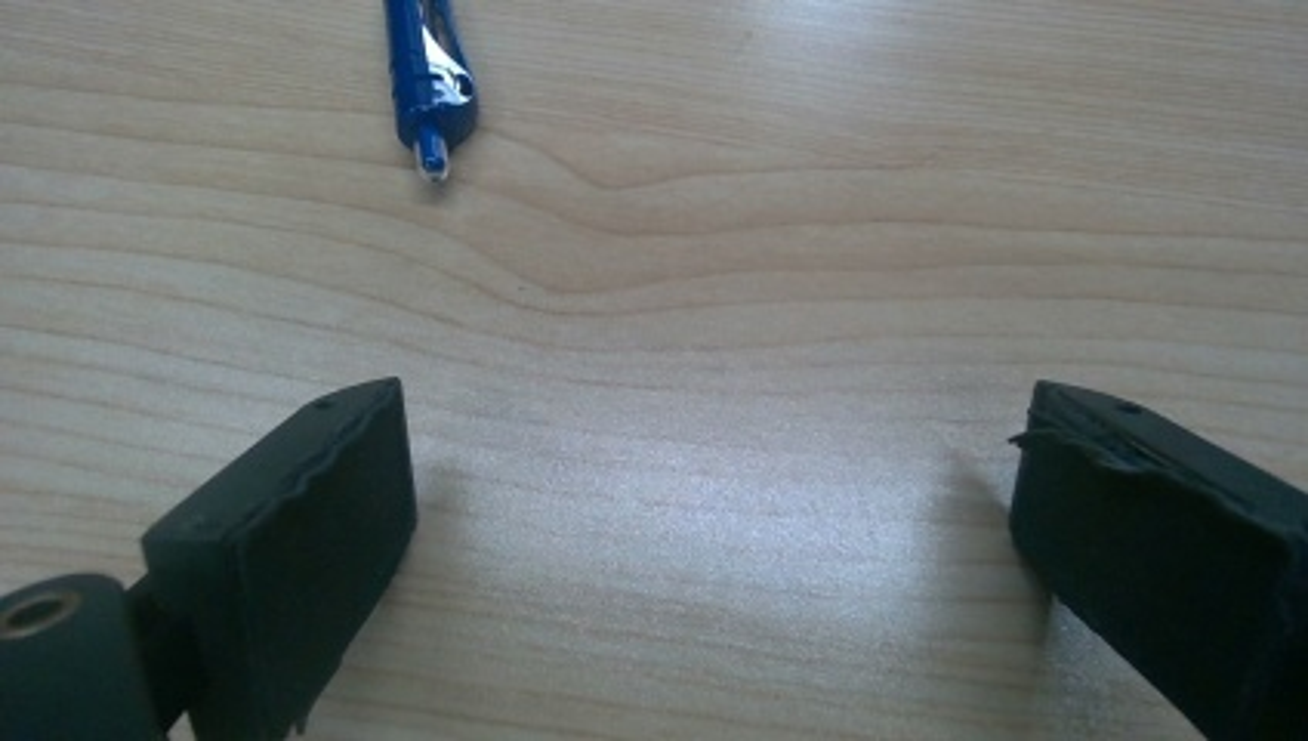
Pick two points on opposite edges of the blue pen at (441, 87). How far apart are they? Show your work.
Physical span ≈ 1.6 cm
Edge pixels: (392, 92), (472, 85)
Span in the image = √((472 - 392)² + (92 - 85)²) = 80 px
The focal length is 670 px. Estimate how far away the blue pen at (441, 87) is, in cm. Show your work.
Distance = focal length · physical span / span in the image = 670 · 1.6 / 80 = 13.4 cm
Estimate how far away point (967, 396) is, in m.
0.110
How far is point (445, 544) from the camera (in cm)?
9.9
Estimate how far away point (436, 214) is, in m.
0.126
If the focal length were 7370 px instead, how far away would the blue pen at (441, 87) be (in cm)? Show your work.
Distance = focal length · physical span / span in the image = 7370 · 1.6 / 80 = 147.4 cm
